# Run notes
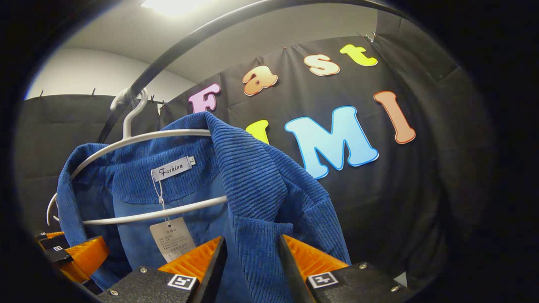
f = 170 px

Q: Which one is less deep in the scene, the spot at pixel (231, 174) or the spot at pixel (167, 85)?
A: The spot at pixel (231, 174)
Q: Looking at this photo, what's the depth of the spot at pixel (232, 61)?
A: Roughly 240.3cm
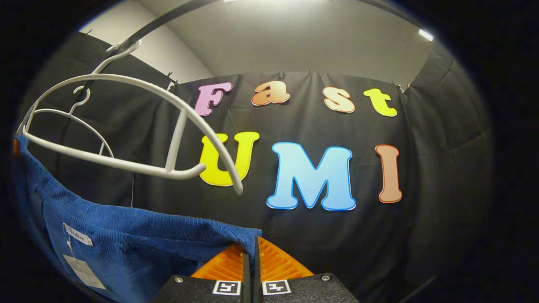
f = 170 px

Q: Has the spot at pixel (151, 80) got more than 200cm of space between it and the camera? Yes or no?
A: No
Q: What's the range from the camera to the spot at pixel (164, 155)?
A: Roughly 81.0cm
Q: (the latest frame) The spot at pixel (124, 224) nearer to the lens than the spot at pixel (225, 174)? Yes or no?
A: Yes
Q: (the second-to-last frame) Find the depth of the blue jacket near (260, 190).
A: Roughly 13.6cm
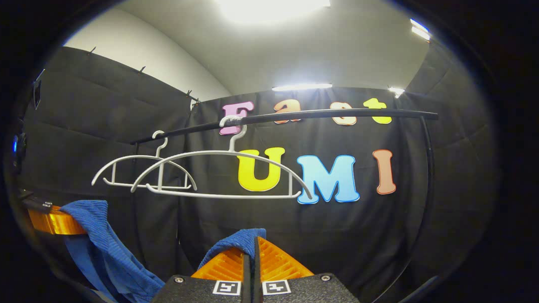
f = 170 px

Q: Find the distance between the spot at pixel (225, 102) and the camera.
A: Roughly 126.6cm
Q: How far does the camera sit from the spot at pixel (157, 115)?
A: Roughly 99.5cm
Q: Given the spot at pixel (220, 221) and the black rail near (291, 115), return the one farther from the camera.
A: The spot at pixel (220, 221)
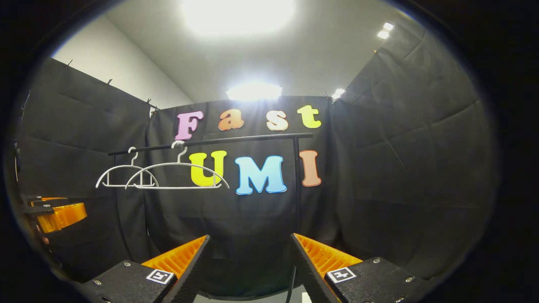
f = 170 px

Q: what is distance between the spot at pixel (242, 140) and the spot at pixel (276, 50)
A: Roughly 238.4cm
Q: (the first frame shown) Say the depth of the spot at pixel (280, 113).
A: Roughly 77.1cm
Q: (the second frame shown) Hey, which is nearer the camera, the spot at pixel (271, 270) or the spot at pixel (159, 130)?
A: The spot at pixel (271, 270)
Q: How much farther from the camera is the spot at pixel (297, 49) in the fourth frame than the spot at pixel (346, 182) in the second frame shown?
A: 148.2cm
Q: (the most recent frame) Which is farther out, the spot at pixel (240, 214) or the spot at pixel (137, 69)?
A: The spot at pixel (137, 69)
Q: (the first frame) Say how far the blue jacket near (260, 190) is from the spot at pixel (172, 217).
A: Roughly 10.2cm
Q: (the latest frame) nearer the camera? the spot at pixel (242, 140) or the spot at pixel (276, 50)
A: The spot at pixel (242, 140)
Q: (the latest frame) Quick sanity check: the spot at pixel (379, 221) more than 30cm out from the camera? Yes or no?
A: Yes
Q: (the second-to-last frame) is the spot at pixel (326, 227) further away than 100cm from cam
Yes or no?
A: No
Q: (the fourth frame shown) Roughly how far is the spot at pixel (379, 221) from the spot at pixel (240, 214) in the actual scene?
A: Roughly 84.1cm
